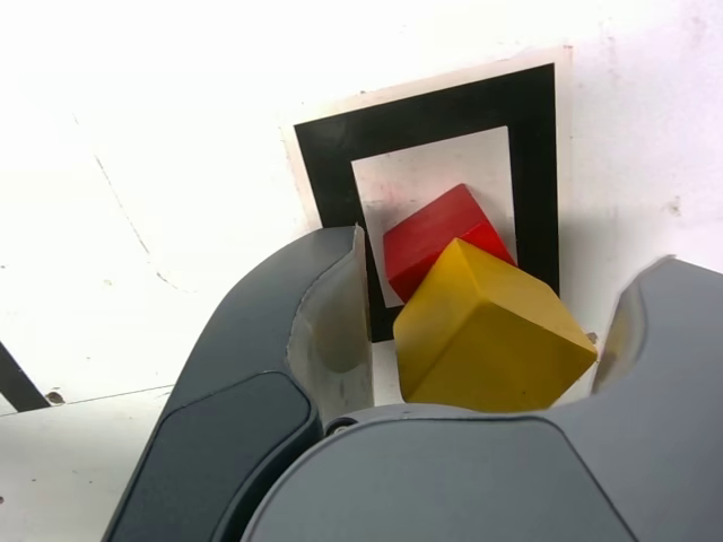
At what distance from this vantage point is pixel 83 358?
0.219 meters

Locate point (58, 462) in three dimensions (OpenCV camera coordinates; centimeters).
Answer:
(-17.5, 11.1, 25.5)

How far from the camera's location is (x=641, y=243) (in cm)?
19.1

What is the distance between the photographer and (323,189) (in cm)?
17.9

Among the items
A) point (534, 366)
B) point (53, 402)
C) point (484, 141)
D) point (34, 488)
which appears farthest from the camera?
point (34, 488)

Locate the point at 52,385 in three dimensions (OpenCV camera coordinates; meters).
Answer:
(-0.159, 0.059, 0.227)

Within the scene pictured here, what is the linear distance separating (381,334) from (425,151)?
89 millimetres

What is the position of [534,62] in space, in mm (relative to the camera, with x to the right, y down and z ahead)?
(63, -75, 157)

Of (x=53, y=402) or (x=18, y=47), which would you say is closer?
(x=18, y=47)

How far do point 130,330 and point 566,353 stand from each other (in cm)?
19.0

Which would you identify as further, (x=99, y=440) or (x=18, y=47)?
(x=99, y=440)

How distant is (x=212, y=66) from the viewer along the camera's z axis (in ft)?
0.515

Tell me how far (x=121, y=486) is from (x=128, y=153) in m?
0.206

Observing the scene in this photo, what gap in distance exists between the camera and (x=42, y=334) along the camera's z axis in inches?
8.34

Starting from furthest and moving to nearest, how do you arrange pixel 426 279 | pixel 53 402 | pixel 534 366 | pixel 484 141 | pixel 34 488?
pixel 34 488 > pixel 53 402 > pixel 484 141 > pixel 426 279 > pixel 534 366

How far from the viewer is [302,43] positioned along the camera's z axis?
0.505 feet

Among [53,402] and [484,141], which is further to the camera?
[53,402]

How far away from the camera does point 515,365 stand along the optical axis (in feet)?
0.393

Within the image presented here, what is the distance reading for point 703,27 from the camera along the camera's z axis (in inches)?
6.00

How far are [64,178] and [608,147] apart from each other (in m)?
0.217

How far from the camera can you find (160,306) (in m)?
0.204

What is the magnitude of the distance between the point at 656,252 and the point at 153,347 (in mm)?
238

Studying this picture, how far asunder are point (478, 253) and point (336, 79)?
8.1 centimetres
